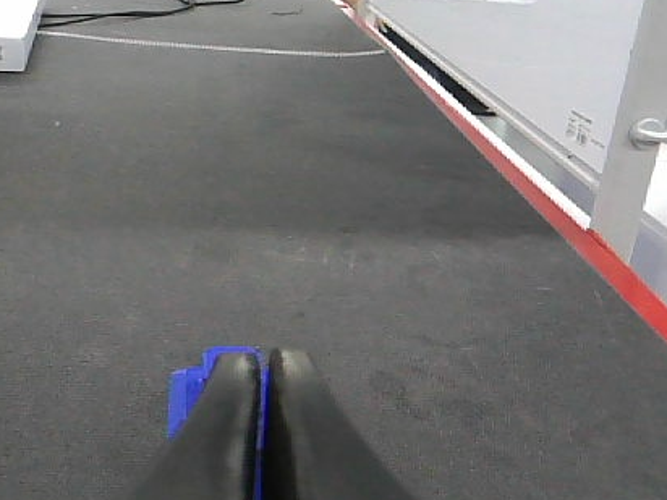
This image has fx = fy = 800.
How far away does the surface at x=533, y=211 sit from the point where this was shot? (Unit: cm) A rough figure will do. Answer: I'd say 73cm.
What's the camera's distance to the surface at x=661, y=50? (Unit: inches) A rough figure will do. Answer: 25in.
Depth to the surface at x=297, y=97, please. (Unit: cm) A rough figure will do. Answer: It's about 102cm away.
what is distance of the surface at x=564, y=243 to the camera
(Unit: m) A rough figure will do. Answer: Looks like 0.67m.
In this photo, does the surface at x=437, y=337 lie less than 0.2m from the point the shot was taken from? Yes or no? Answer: no
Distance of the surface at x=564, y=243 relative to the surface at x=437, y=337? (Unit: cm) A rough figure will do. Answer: I get 21cm.
